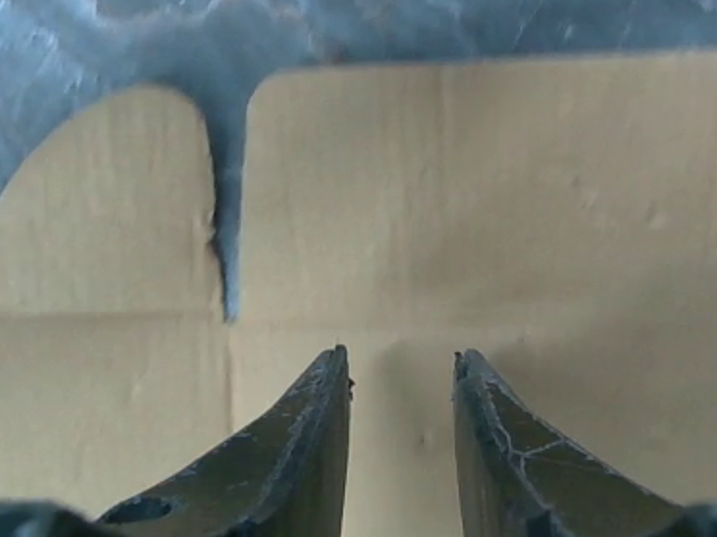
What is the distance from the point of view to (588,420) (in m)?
0.17

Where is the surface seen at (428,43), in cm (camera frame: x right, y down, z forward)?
(1.6, -5.1, 17.2)

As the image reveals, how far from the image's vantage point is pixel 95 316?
188mm

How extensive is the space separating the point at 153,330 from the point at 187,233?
2.5 centimetres

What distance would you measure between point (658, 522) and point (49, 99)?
0.572 ft

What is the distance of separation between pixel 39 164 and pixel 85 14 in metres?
0.04

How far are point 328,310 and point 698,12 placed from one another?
0.348 feet

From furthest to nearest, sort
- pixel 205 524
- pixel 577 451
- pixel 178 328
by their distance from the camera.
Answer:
pixel 178 328 → pixel 577 451 → pixel 205 524

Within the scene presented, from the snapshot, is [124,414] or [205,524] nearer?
[205,524]

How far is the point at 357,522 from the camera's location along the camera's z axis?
0.578 feet

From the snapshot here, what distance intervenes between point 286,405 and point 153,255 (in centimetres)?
8.5

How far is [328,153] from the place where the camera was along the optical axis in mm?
176

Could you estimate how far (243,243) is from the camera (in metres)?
0.18

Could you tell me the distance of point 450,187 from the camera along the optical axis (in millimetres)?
170

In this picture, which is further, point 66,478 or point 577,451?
point 66,478

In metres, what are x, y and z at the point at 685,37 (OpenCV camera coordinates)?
(0.072, -0.051, 0.161)

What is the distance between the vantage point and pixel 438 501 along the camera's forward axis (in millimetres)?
173

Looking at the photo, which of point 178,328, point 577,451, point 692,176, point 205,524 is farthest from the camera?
point 178,328

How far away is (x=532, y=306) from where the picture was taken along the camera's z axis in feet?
0.55

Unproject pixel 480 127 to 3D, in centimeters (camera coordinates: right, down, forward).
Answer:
(2.8, -3.2, 16.9)

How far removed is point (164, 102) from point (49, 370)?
72 millimetres

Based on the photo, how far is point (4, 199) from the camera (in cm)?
19.3

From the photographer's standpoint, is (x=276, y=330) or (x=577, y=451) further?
(x=276, y=330)
